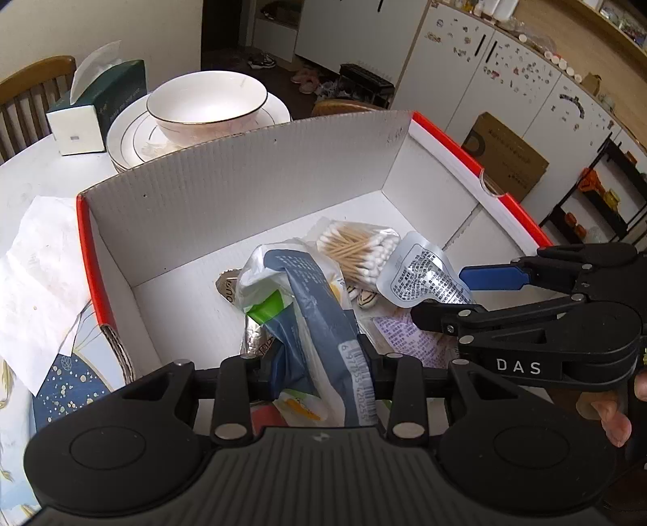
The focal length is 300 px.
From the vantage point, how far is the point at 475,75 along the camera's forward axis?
1.227 m

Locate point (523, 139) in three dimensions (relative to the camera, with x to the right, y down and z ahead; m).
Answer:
(1.068, -0.691, 1.228)

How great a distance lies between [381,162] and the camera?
0.943ft

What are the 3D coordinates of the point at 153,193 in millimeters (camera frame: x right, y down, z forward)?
(-103, -48, 163)

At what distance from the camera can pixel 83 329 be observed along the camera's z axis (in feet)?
0.609

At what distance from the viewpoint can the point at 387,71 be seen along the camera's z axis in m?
1.588

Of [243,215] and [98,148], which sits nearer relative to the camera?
[243,215]

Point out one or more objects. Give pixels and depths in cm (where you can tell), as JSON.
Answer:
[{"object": "gold packet", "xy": [229, 287]}, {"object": "bowl", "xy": [206, 101], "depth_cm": 26.4}]

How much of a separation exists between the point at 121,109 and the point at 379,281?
38.4 cm

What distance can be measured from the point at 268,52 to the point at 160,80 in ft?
5.948

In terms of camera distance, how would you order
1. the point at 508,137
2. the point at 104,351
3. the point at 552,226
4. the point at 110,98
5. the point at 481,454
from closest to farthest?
the point at 481,454 < the point at 104,351 < the point at 110,98 < the point at 508,137 < the point at 552,226

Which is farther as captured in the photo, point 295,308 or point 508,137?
point 508,137

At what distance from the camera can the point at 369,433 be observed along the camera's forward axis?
59 mm

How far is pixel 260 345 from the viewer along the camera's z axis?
0.173 meters

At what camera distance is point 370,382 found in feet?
0.326

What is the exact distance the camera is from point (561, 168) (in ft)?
3.720

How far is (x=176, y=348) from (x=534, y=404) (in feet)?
0.701

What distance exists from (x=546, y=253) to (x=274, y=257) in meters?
0.183
